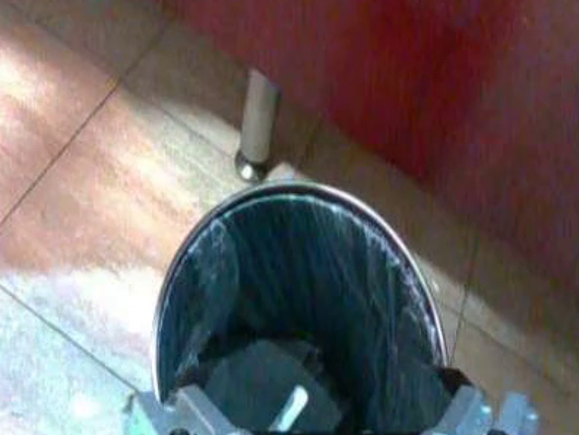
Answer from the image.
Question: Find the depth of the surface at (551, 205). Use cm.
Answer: About 47.4 cm.

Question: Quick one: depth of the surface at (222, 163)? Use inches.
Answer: It's 29.9 in away.

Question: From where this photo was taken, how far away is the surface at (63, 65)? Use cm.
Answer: Depth: 77.3 cm.

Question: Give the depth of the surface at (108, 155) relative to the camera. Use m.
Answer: The camera is 0.721 m from the surface at (108, 155).

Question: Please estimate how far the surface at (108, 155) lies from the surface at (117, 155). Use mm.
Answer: Looks like 12 mm.

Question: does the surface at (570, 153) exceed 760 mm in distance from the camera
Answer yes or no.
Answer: No

